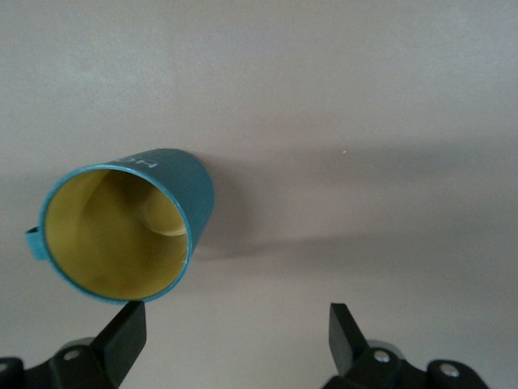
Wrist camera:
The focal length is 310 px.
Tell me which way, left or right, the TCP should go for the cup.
left
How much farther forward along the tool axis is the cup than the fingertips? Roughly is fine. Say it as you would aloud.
eighty-five millimetres
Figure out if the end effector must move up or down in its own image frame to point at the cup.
up
